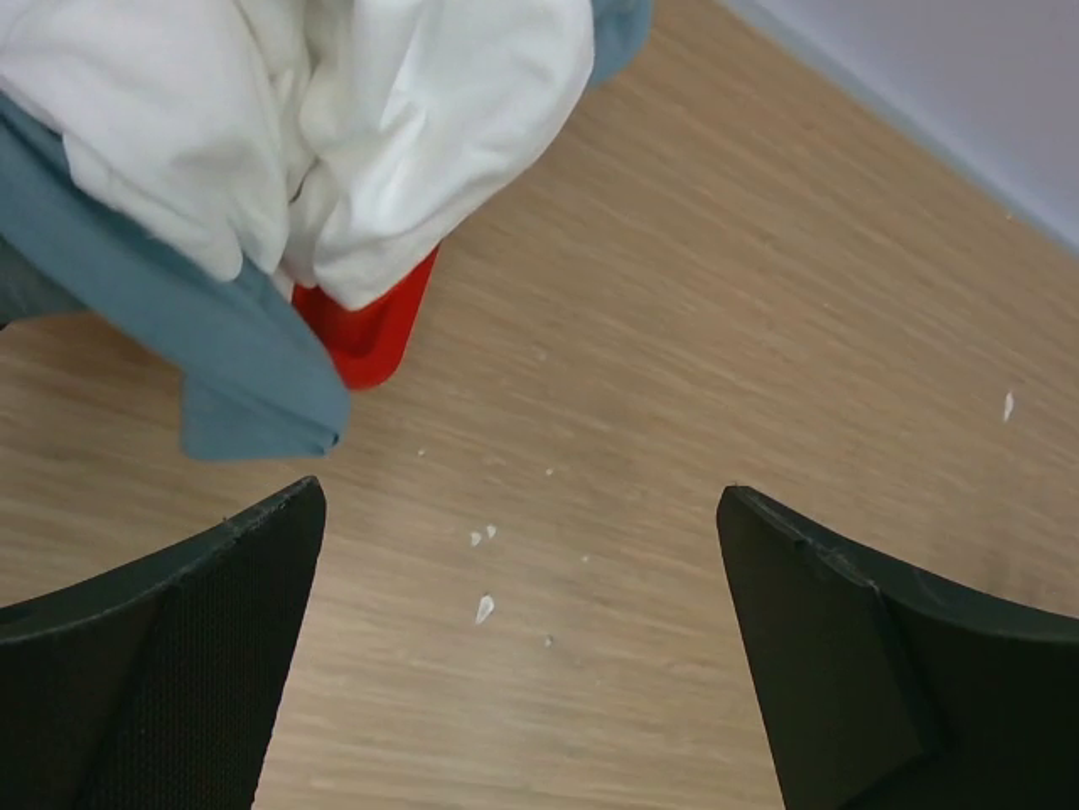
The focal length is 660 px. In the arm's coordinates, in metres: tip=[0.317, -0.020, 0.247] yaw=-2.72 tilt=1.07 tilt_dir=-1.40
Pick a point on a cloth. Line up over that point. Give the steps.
Cloth: at (324, 135)
Where the gripper would land: (354, 496)
Offset right in the picture: about -0.038 m
Offset up in the picture: about 0.122 m
Picture right, in the arm's axes = (cos(yaw), sin(yaw)) = (cos(-2.72), sin(-2.72)) = (-0.912, -0.409)
Picture up, in the arm's axes = (-sin(yaw), cos(yaw)) = (0.409, -0.912)
Move = offset right * picture right + offset up * picture up = -0.038 * (-0.912, -0.409) + 0.122 * (0.409, -0.912) = (0.085, -0.096) m
New position = tip + move = (0.317, -0.020) + (0.085, -0.096) = (0.402, -0.116) m
Length of the move = sqrt(0.085^2 + (-0.096)^2) = 0.128 m
Lined up to begin with (within 0.02 m)? 0.128 >= 0.02, so no
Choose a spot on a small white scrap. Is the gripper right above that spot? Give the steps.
Small white scrap: at (484, 608)
Where the gripper would land: (354, 496)
Offset right in the picture: about 0.076 m
Offset up in the picture: about -0.065 m
Picture right, in the arm's axes = (cos(yaw), sin(yaw)) = (cos(-2.72), sin(-2.72)) = (-0.912, -0.409)
Picture up, in the arm's axes = (-sin(yaw), cos(yaw)) = (0.409, -0.912)
Move = offset right * picture right + offset up * picture up = 0.076 * (-0.912, -0.409) + (-0.065) * (0.409, -0.912) = (-0.096, 0.028) m
New position = tip + move = (0.317, -0.020) + (-0.096, 0.028) = (0.221, 0.008) m
Length of the move = sqrt((-0.096)^2 + 0.028^2) = 0.100 m
Lined up (within 0.02 m)? 0.100 >= 0.02, so no
